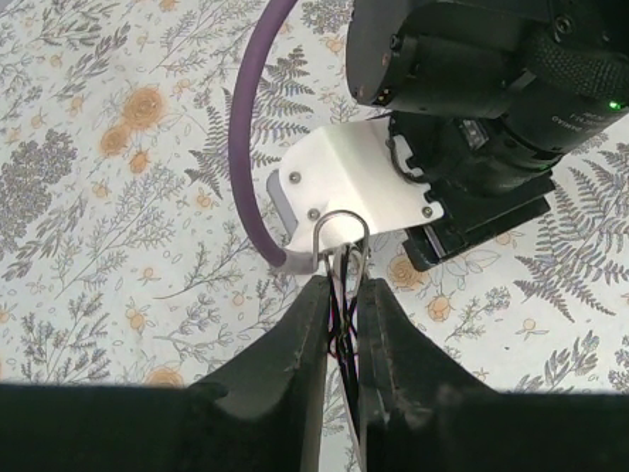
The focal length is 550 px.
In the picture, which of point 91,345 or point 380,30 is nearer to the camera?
point 380,30

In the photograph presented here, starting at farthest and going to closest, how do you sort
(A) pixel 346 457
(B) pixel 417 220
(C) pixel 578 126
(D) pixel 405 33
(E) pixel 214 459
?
(A) pixel 346 457 > (B) pixel 417 220 > (C) pixel 578 126 > (D) pixel 405 33 > (E) pixel 214 459

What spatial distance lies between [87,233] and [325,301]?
1.471ft

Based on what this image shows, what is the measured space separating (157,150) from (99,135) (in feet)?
0.227

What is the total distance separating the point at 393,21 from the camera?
0.560 ft

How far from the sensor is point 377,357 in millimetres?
89

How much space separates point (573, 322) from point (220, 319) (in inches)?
10.71

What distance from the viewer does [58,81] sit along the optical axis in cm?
57.5

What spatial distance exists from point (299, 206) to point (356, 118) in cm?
23.5

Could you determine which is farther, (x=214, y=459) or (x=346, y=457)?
(x=346, y=457)

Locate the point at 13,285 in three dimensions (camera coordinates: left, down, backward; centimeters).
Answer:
(27.6, 4.5, -52.7)

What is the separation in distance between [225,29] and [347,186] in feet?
1.150

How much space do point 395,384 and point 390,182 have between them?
0.197m

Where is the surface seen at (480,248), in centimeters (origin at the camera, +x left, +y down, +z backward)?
(-12.7, 1.0, -41.2)

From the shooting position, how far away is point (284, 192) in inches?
10.38

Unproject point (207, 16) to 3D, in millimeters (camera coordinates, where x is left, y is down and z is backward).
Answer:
(104, -215, -541)

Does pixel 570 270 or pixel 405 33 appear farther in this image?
pixel 570 270

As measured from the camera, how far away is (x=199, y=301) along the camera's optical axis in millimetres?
469

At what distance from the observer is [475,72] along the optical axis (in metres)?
0.185

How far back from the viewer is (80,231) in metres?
0.520

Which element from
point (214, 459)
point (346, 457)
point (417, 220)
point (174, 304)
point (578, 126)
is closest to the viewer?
point (214, 459)

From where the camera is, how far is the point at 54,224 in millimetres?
531

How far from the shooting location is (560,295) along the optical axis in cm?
38.7
